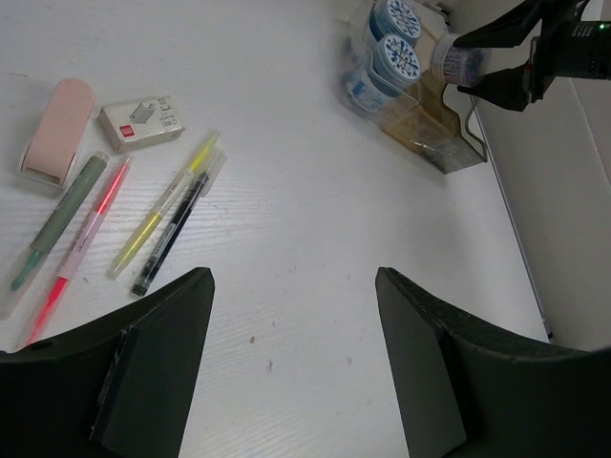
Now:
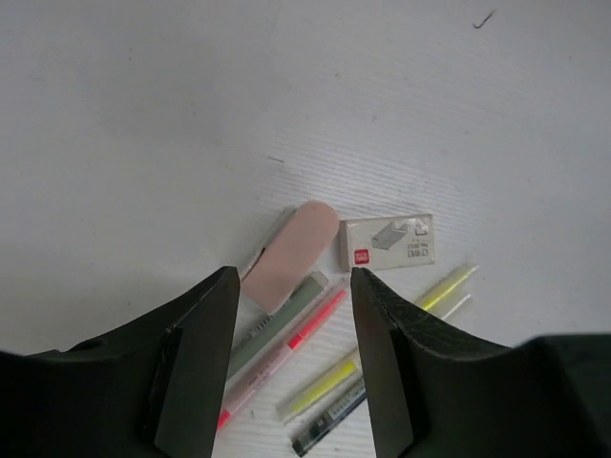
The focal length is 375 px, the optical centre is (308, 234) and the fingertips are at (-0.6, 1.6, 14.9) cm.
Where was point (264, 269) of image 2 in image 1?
[45, 137]
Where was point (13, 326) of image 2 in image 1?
out of view
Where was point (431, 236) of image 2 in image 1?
[174, 109]
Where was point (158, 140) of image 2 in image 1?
out of view
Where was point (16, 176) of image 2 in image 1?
out of view
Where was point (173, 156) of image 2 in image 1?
out of view
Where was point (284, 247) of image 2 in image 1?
[55, 116]
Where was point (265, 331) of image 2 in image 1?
[67, 203]
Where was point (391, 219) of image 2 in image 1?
[140, 101]
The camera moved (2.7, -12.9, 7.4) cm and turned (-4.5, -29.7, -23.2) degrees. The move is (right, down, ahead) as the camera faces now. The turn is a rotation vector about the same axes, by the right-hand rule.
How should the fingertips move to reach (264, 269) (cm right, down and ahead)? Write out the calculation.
Match in image 1: (45, 137)
Lens distortion: small
Corrected for the turn = (45, 137) rotated by (4.5, 29.7, 23.2) degrees = (319, 75)
Disparity in y = 75 − 269 = -194 px
Pixels from centre = 75 − 234 = -159 px
Depth = (focal length × move down − pixels from centre × move ahead) / disparity = (375 × (-12.9) − (-159) × 7.4) / (-194) = (-4837.5 − (-1176.6)) / (-194) = -3660.9 / (-194) = 18.9 cm
Right of the camera = (x − centre x) × depth / focal length = (264 − 308) × 18.9 / 375 = -2.2 cm
Down from the camera = (y − centre y) × depth / focal length = (269 − 234) × 18.9 / 375 = 1.8 cm
From the fingertips = (right, down, depth) − fingertips = (-2.2, 1.8, 18.9) − (-0.6, 1.6, 14.9) = (-1.6, 0.2, 4.0) cm
If I closed now, would that point be between the fingertips? no
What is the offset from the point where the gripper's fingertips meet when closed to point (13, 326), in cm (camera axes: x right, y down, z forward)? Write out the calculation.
Match in image 1: out of view, so can't triangulate
Depth ≈ 19.1 cm
Right of the camera ≈ -15.2 cm
Down from the camera ≈ 4.8 cm
From the fingertips = (right, down, depth) − fingertips = (-15.2, 4.8, 19.1) − (-0.6, 1.6, 14.9) = (-14.6, 3.2, 4.2) cm
If I closed now, would that point be between the fingertips? no
